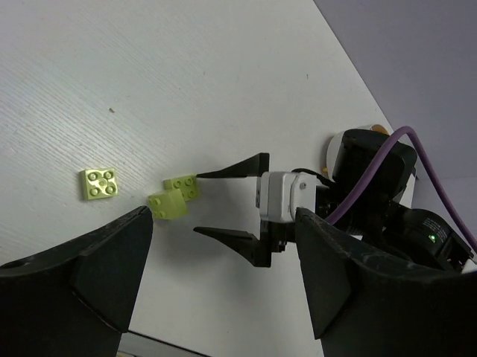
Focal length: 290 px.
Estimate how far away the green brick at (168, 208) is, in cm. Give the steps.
Physical size ~ 3.3 cm
Endpoints: (163, 192), (172, 219)
Apparent size = sqrt((172 - 163)**2 + (219 - 192)**2) = 28 px
Depth = focal length * physical size / apparent size = 290 * 3.3 / 28 = 34.2 cm
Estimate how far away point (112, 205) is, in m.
0.33
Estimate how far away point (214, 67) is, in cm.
44.0
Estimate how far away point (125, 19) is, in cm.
35.6
